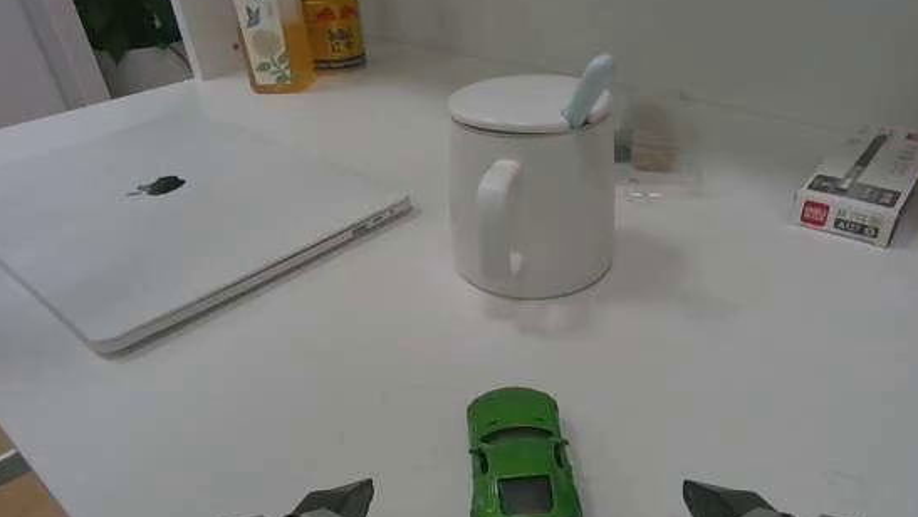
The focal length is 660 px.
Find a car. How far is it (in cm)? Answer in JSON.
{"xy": [521, 465], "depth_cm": 23.3}
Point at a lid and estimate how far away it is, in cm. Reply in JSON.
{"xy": [514, 101], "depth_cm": 32.5}
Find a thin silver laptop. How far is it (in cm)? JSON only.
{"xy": [166, 220], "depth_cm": 42.6}
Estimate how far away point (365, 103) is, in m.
0.64
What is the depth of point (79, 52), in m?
1.89
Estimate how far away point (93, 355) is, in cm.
33.2
